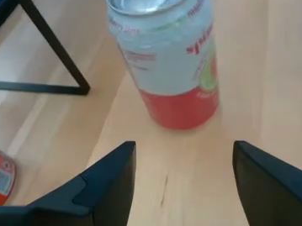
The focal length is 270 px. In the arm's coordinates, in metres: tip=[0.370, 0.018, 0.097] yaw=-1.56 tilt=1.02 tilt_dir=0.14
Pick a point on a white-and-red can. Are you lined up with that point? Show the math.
White-and-red can: at (168, 43)
Going straight down, the gripper lands at: (205, 220)
Error right in the image ≈ -0.004 m
Error up in the image ≈ 0.065 m
Image right, in the arm's axes = (cos(yaw), sin(yaw)) = (cos(-1.56), sin(-1.56)) = (0.011, -1.000)
Image up, in the arm's axes = (-sin(yaw), cos(yaw)) = (1.000, 0.011)
Move = error right × image right + error up × image up = -0.004 × (0.011, -1.000) + 0.065 × (1.000, 0.011) = (0.065, 0.005) m
Target = tip + move = (0.370, 0.018) + (0.065, 0.005) = (0.435, 0.023) m
Length of the move = √(0.065² + 0.005²) = 0.065 m
Lined up (within 0.02 m)? 0.065 ≥ 0.02, so no
